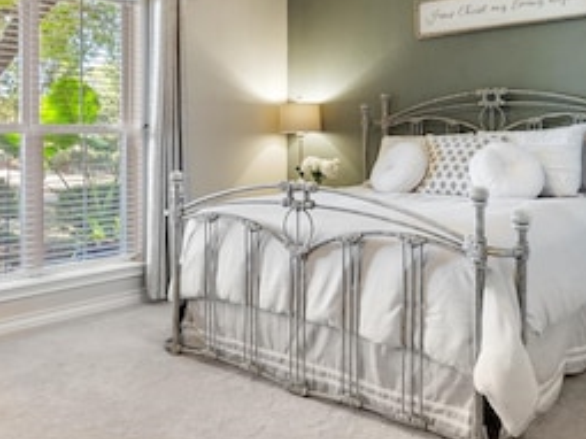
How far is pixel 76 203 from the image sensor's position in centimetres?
401

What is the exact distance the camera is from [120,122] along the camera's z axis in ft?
13.7

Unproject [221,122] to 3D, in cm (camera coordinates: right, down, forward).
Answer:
(-54, -72, 485)

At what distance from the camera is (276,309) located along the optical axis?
3.00 metres

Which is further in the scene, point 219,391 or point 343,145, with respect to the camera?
point 343,145

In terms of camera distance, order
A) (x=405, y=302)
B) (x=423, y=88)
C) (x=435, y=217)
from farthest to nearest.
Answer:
(x=423, y=88) > (x=435, y=217) > (x=405, y=302)

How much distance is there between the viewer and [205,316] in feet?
11.0

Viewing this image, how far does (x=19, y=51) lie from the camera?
3.57m

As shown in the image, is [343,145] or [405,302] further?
[343,145]

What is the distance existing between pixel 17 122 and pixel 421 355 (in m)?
2.45

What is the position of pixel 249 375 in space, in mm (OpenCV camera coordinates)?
(-224, 694, 3159)

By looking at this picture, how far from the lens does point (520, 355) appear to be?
95.9 inches

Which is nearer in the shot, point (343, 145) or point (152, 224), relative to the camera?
point (152, 224)

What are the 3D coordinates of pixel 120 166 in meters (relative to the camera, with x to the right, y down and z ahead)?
(-1.14, -0.35, 4.24)

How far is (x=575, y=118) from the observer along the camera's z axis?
168 inches

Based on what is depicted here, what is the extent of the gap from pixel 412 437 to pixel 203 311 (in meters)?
1.17

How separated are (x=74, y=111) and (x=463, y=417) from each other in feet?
8.72

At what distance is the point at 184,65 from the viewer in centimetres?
446

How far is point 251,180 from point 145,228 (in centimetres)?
113

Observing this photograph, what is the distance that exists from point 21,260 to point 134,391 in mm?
1311

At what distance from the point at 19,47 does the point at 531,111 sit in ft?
10.3

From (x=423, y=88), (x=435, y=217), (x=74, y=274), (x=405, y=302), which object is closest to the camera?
(x=405, y=302)

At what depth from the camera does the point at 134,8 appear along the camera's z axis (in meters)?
4.18
